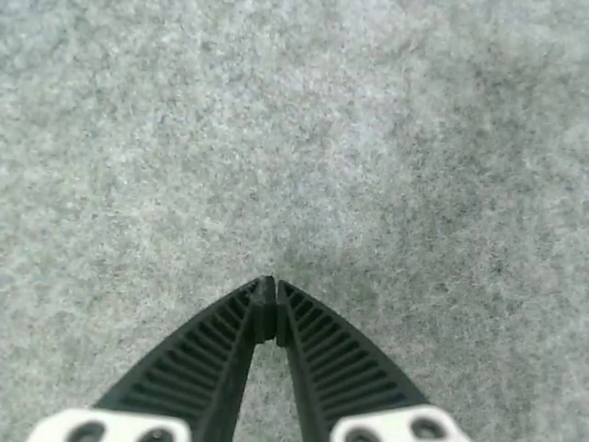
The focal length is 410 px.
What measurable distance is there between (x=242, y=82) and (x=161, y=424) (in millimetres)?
109

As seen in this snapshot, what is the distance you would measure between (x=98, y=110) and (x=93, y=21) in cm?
3.1

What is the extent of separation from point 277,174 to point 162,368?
2.88 inches

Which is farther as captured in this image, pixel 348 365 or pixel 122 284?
pixel 122 284

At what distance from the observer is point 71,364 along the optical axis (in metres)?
0.132

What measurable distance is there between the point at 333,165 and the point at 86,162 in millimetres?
82

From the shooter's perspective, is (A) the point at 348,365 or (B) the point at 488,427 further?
(B) the point at 488,427

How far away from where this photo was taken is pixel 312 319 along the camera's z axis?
109mm

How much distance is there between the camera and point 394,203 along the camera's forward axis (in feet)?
0.461

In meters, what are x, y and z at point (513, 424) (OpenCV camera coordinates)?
(0.069, 0.066, 0.136)

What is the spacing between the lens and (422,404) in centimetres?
7.9

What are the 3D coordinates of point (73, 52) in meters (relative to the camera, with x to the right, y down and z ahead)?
(-0.078, -0.057, 0.141)

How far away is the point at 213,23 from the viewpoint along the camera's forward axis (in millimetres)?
144

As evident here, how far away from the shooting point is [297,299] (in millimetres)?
117

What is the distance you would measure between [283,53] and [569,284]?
125 mm

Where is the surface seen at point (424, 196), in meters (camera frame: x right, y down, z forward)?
(0.041, -0.008, 0.141)

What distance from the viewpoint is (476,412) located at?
0.446ft

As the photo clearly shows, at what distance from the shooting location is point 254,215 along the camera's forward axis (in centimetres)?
13.8

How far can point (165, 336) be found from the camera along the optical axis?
0.134m

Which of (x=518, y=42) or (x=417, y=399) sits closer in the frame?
(x=417, y=399)

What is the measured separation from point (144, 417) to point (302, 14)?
5.18 inches
